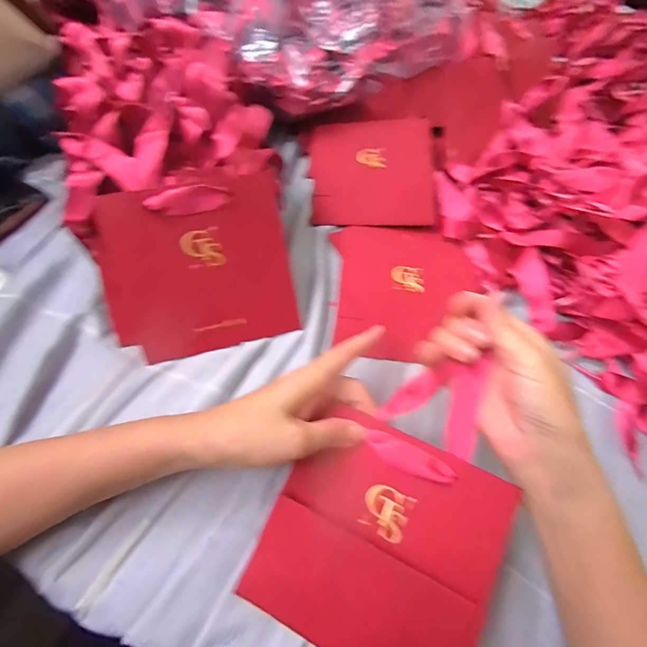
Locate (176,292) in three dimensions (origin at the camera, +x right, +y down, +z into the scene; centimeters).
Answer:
(-12.6, -2.7, 29.9)

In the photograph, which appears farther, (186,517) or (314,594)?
(186,517)

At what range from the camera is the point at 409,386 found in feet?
0.820

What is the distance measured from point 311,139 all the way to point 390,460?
387mm

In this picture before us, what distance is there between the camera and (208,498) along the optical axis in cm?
25.4

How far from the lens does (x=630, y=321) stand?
1.028 feet

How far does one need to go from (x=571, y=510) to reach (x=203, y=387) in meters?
0.264

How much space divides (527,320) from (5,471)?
0.413 m

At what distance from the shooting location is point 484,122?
422 millimetres

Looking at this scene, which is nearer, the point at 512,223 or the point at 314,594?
the point at 314,594

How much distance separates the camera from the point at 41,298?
1.073 ft

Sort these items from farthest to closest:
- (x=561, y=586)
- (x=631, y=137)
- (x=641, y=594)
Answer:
(x=631, y=137), (x=561, y=586), (x=641, y=594)

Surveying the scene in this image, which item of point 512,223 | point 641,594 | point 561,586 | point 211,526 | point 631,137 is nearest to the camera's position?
point 641,594

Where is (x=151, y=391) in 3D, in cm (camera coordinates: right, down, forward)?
(-14.4, 5.7, 29.3)

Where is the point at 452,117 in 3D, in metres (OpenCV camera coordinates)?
(0.158, -0.252, 0.427)

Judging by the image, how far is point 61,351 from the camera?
0.297m

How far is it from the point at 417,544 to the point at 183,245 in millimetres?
272

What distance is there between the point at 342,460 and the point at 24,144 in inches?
19.42

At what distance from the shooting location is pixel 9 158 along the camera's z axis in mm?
387

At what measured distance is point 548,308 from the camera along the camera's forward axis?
32.6 centimetres

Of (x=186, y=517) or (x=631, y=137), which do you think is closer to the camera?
(x=186, y=517)

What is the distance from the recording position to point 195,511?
0.250m

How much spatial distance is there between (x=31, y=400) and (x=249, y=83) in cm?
38.5
